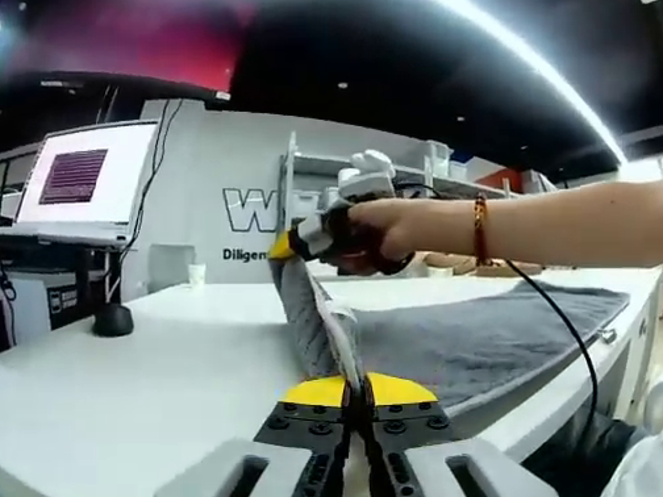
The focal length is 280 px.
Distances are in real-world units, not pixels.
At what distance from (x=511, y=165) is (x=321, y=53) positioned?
3.918m

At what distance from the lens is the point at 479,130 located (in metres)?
3.323

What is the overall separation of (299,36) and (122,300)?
9.423 ft

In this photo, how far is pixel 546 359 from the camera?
0.168 m

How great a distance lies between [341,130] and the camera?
329.1 cm

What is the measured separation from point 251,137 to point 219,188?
0.694m

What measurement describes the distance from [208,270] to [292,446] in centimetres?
285.6

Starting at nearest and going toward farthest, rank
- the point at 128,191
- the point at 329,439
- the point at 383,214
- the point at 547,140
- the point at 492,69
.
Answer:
the point at 329,439 → the point at 383,214 → the point at 128,191 → the point at 492,69 → the point at 547,140

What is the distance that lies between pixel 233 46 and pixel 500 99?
3370 millimetres

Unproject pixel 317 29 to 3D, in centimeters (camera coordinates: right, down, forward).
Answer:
(-16.4, -190.5, 187.6)

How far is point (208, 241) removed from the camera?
2.642m

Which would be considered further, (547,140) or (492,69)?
(547,140)

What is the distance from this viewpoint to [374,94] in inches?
109.90

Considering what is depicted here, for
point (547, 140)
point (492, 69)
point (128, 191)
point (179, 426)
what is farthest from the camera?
point (547, 140)

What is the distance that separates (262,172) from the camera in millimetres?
2894

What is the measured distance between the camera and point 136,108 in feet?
7.573

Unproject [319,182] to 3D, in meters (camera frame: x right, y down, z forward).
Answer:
(-0.143, -0.732, 3.018)

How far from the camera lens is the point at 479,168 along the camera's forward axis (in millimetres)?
4106

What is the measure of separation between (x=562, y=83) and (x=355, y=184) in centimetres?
300.9

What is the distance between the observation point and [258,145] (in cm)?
289.1

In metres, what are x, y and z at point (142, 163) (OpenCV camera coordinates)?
(-0.344, -0.152, 0.402)

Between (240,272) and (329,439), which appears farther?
(240,272)

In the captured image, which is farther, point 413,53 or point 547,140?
point 547,140
